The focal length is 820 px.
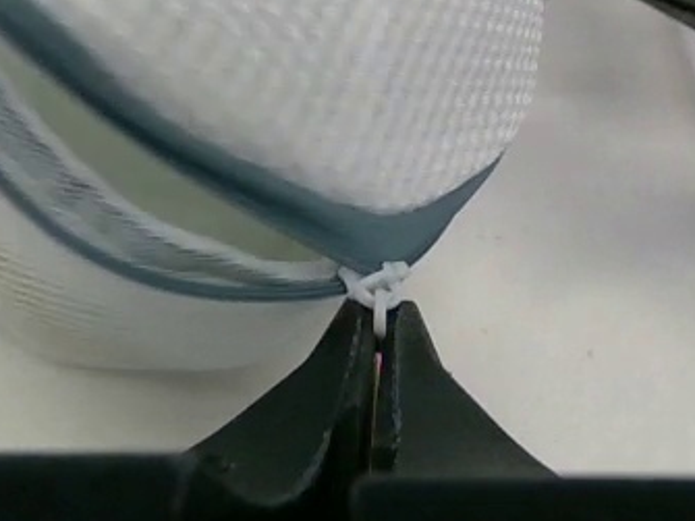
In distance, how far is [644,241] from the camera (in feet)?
1.286

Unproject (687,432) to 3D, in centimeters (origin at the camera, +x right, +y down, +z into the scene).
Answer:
(16.2, 8.2, 37.9)

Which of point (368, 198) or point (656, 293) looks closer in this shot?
point (368, 198)

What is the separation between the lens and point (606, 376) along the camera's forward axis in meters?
0.358

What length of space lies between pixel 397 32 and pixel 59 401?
167mm

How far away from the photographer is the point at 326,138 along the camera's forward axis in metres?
0.118

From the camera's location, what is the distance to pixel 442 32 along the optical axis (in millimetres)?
132

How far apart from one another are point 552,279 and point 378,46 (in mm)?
251

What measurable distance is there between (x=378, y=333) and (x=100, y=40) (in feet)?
0.187

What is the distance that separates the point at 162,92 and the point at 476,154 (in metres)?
0.060

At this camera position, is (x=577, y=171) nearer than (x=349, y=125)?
No

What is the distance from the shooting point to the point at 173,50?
0.102 metres

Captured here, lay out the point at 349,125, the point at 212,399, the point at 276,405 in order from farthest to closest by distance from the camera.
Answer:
the point at 212,399 → the point at 349,125 → the point at 276,405

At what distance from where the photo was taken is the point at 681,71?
444mm

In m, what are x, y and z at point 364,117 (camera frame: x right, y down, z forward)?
(0.003, -0.022, 0.122)

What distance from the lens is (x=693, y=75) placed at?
449 millimetres

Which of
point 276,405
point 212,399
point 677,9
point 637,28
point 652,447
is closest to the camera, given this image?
point 276,405

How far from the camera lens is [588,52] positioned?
40.4cm

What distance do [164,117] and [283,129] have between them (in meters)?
0.017

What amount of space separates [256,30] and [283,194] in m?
0.023

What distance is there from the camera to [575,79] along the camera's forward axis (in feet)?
1.292

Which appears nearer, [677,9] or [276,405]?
[276,405]

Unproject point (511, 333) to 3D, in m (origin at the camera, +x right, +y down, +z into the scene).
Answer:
(0.068, 0.030, 0.335)
